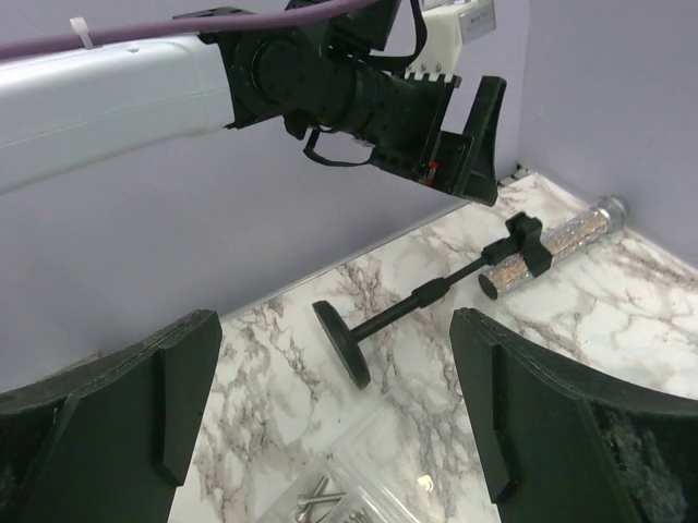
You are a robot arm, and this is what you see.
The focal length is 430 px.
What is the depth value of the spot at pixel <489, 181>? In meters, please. Roughly 0.400 meters from the viewpoint.
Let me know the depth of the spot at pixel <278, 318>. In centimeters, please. 60.2 centimeters.
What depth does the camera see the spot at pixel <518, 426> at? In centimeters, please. I'd estimate 9.1 centimeters.
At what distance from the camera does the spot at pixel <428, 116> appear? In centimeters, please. About 35.5 centimeters.
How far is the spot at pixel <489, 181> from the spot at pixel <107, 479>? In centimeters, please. It's about 38.3 centimeters.
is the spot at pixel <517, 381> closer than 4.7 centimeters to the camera no
